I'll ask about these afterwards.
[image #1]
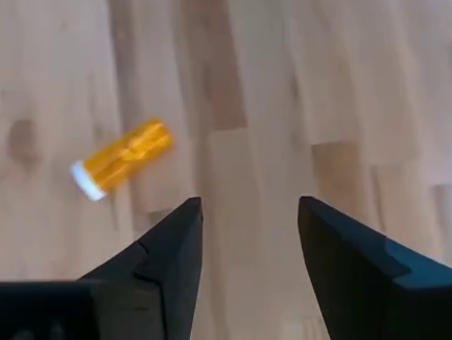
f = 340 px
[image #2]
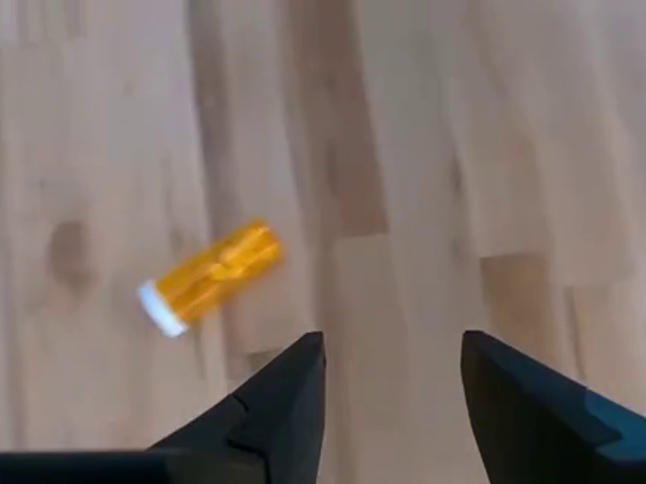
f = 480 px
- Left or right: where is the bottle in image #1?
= left
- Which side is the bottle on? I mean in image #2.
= left
